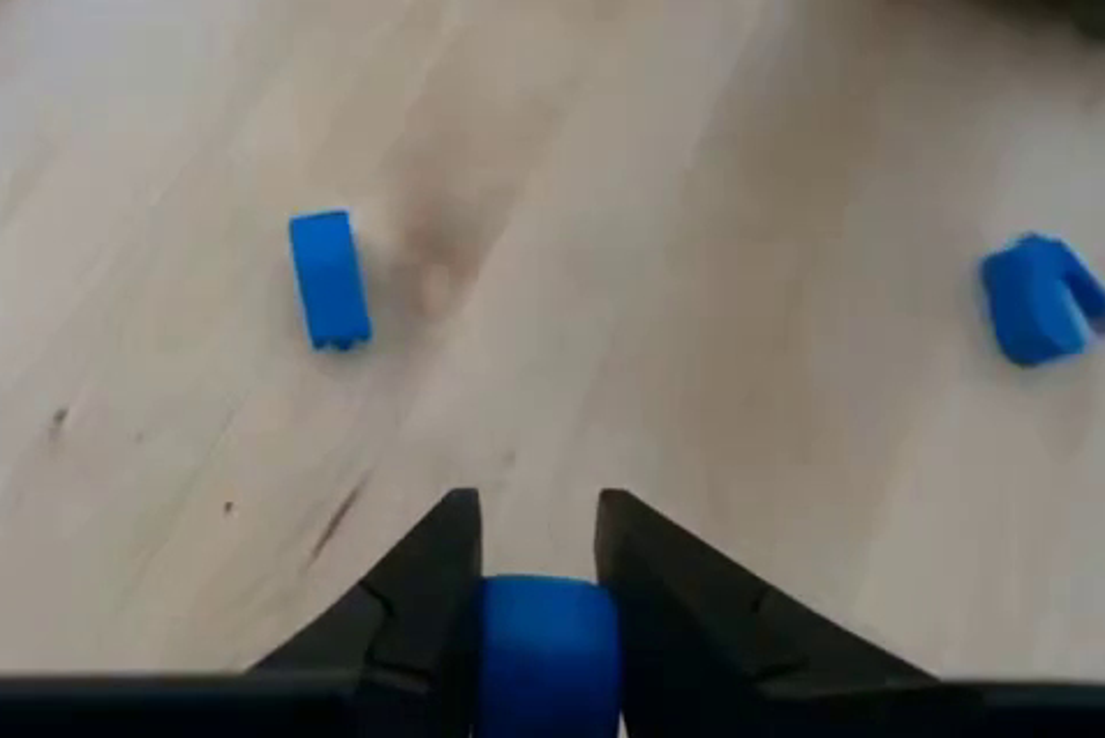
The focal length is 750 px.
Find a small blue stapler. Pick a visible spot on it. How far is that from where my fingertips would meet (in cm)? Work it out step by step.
Where the fingertips would meet: pixel (550, 529), depth ~ 10.9 cm
Small blue stapler: pixel (546, 651), depth ~ 8.1 cm
Forward = object depth - fingertip depth = 8.1 - 10.9 = -2.8 cm
Right of the fingertips ~ -0.3 cm
Down from the fingertips ~ 0.8 cm
Straight-line distance = sqrt(forward**2 + right**2 + down**2) = sqrt((-2.8)**2 + (-0.3)**2 + 0.8**2) = 2.9 cm
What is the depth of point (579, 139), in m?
0.250
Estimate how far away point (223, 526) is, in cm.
21.6
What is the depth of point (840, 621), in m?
0.215
